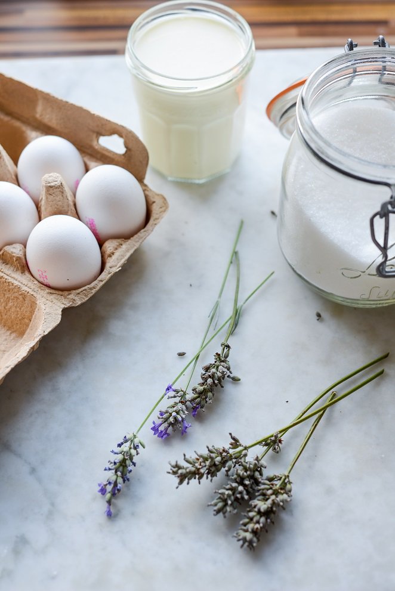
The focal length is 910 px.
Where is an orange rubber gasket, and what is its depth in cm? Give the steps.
Position in the image: (282, 94)
Opposite edges: (266, 110), (306, 78)
Apparent span = sqrt((306 - 266)^2 + (110 - 78)^2) = 51 px
Physical span: about 3.4 cm
Depth = focal length * physical span / apparent span = 910 * 3.4 / 51 = 60.7 cm
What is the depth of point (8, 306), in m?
0.603
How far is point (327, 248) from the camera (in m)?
0.574
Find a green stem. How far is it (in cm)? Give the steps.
Position in the image: (218, 299)
Opposite edges: (185, 391), (243, 222)
Apparent span = sqrt((243 - 185)^2 + (391 - 222)^2) = 179 px
Physical span: about 12.1 cm
Depth = focal length * physical span / apparent span = 910 * 12.1 / 179 = 61.5 cm
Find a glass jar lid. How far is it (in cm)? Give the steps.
Position in the image: (285, 108)
Opposite edges: (280, 132), (293, 82)
Apparent span = sqrt((293 - 280)^2 + (132 - 82)^2) = 52 px
Physical span: about 3.5 cm
Depth = focal length * physical span / apparent span = 910 * 3.5 / 52 = 61.2 cm
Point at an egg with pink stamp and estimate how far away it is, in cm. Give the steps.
Position in the image: (111, 203)
Opposite edges: (92, 168), (130, 237)
Apparent span = sqrt((130 - 92)^2 + (237 - 168)^2) = 79 px
Physical span: about 5.2 cm
Depth = focal length * physical span / apparent span = 910 * 5.2 / 79 = 59.9 cm
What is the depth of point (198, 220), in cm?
66.8
